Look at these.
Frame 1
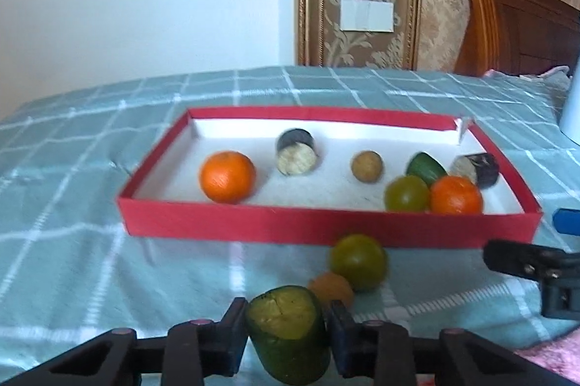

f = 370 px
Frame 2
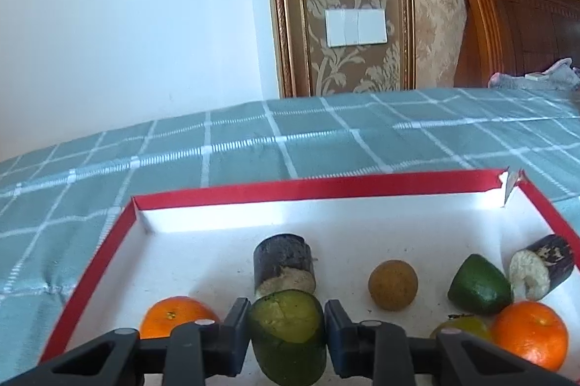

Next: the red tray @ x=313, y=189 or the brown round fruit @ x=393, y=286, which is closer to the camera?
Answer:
brown round fruit
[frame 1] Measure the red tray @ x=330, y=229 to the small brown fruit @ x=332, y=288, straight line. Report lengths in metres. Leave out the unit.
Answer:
0.056
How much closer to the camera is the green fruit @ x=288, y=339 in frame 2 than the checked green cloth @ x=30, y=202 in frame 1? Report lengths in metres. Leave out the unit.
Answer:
0.163
